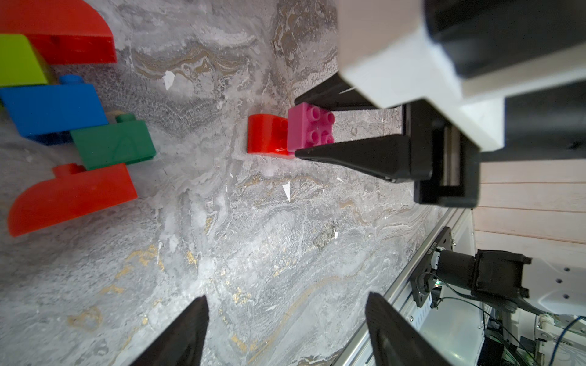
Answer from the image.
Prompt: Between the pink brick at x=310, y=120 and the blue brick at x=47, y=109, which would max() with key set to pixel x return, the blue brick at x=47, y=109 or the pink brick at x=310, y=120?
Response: The pink brick.

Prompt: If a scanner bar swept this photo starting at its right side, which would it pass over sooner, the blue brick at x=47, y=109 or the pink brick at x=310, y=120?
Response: The pink brick.

